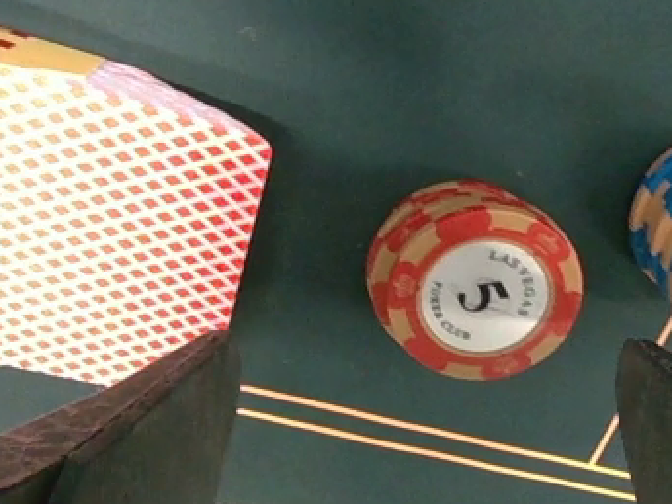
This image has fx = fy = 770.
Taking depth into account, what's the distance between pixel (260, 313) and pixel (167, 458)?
The distance is about 7.2 cm.
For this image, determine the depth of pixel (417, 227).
The depth is 15.5 cm.
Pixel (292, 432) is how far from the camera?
Estimated at 20.0 cm.
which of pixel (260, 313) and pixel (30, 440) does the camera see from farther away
It's pixel (260, 313).
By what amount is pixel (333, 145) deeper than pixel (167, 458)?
5.1 cm.
